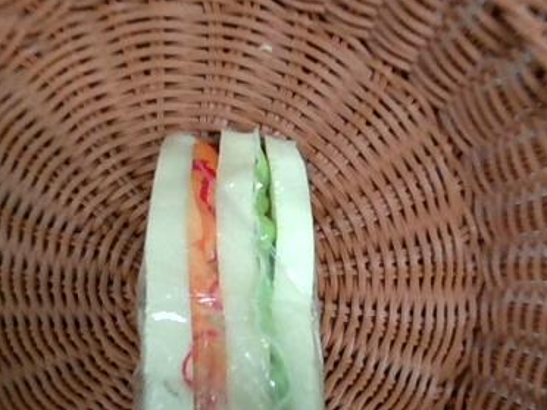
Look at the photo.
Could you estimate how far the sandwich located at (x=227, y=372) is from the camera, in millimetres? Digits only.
145
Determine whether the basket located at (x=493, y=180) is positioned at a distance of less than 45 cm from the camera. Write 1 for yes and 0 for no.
1
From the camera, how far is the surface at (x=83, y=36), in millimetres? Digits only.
210
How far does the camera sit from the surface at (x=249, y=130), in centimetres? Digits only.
21.3
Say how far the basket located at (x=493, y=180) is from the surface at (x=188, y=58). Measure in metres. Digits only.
0.117
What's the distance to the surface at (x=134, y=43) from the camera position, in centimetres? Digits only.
20.9
